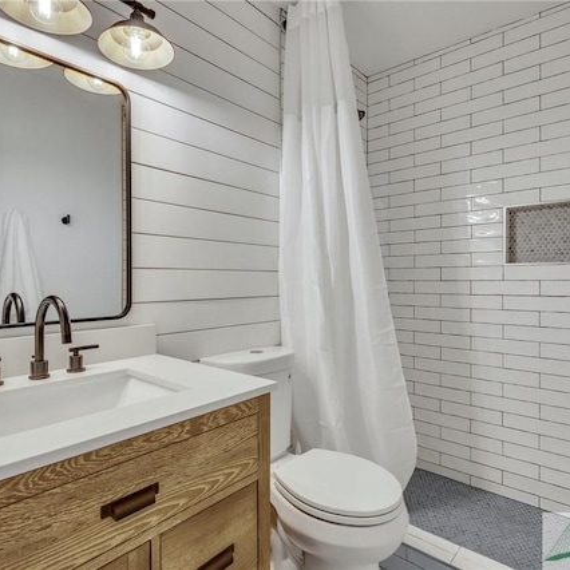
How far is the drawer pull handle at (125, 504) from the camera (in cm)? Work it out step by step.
Endpoints: (100, 516), (159, 491)
Physical size ≈ 12.6 cm
Apparent size = √((159 - 100)² + (516 - 491)²) = 64 px
Focal length ≈ 400 px
Distance = focal length · physical size / apparent size = 400 · 12.6 / 64 = 78.8 cm
